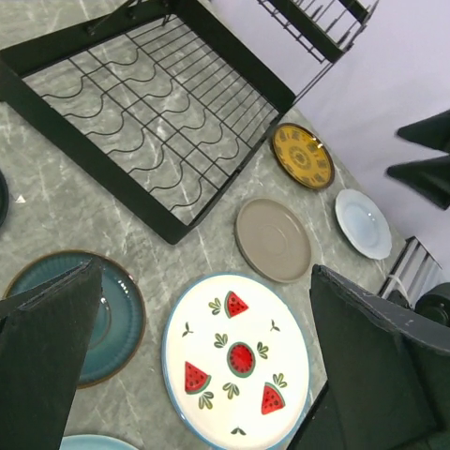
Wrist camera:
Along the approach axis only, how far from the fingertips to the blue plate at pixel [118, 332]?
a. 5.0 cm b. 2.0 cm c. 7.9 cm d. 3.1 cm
c. 7.9 cm
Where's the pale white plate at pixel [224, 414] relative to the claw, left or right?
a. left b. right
b. right
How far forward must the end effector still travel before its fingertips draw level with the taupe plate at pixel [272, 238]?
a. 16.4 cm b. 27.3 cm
b. 27.3 cm
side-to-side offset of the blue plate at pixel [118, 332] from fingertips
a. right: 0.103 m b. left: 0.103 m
b. left: 0.103 m
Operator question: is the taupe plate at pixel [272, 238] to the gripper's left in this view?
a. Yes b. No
b. No
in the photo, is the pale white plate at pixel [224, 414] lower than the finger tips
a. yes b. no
a. yes
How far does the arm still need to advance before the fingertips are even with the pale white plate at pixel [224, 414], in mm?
16 mm
